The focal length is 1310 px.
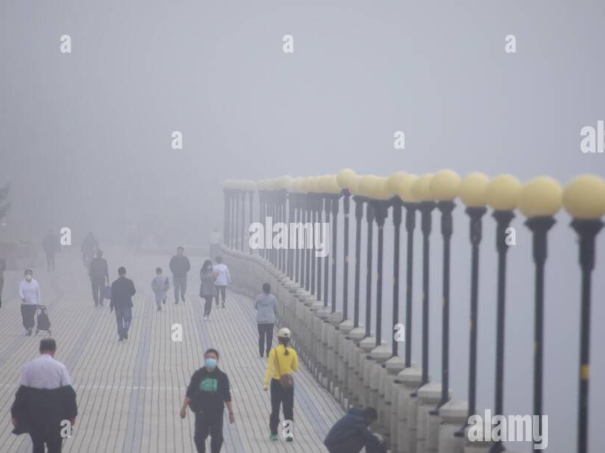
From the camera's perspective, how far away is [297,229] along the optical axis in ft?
108

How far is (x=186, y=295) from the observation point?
39979 millimetres

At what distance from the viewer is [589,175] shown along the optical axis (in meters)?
9.75

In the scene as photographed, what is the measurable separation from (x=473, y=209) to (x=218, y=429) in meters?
4.16

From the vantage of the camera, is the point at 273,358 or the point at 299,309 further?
the point at 299,309

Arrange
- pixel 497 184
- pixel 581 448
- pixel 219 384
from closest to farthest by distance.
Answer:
pixel 581 448, pixel 497 184, pixel 219 384

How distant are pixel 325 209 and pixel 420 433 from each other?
1325cm

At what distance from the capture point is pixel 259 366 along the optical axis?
2421 centimetres

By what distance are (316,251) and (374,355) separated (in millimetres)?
10971

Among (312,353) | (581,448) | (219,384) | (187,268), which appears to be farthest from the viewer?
(187,268)

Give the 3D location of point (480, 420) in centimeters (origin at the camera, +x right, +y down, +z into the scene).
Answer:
(166, 182, 1226)

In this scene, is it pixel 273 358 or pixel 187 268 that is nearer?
pixel 273 358

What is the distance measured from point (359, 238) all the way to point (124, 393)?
18.8ft

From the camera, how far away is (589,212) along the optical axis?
9.48 m

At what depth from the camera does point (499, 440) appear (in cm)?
1173

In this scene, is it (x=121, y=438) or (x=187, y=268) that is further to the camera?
(x=187, y=268)

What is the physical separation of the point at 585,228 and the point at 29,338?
2012cm

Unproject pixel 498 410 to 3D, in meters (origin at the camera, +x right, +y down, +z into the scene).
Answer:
(1.81, 1.70, 12.05)

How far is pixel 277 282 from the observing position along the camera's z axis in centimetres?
3153

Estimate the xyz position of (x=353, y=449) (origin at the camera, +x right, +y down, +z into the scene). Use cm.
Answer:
(63, 275, 1609)

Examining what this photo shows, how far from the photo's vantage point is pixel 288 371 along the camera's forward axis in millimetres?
17007

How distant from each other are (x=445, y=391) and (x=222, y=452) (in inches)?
148

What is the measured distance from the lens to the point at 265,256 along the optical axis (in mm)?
43731
